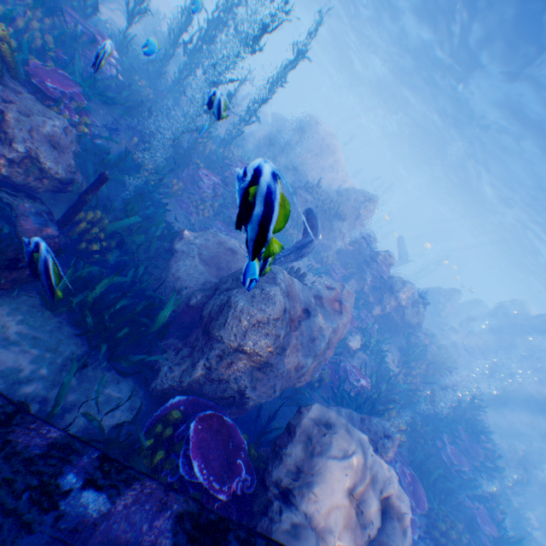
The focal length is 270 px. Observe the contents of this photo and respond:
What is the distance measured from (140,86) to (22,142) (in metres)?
7.49

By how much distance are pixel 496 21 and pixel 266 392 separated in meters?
17.7

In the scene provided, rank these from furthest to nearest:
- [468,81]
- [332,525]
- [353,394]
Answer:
[468,81], [353,394], [332,525]

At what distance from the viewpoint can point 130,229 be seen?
20.9 feet

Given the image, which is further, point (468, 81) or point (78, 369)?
point (468, 81)

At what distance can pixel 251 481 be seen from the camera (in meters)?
3.75

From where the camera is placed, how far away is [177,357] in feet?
15.8

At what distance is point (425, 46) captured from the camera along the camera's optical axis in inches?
692

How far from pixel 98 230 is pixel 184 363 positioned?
11.0 feet

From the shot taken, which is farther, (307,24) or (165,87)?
(307,24)

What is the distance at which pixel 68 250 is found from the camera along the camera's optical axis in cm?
497

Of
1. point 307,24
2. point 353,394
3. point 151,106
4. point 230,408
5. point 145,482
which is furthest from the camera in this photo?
point 307,24

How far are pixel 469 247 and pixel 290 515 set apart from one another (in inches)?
2373

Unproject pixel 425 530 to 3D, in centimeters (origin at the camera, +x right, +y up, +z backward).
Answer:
(433, -731, -775)

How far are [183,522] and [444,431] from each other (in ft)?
38.4

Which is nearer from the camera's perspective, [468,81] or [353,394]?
[353,394]

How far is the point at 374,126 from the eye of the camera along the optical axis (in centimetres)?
4797

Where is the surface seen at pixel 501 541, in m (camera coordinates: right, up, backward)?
(7.51, -8.83, -8.98)

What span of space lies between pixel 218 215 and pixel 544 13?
13951 millimetres

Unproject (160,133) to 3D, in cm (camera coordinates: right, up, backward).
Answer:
(-421, 523, -1024)

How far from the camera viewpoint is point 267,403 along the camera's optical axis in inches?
262

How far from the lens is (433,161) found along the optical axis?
110 ft

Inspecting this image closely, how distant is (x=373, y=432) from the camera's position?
6.73 meters
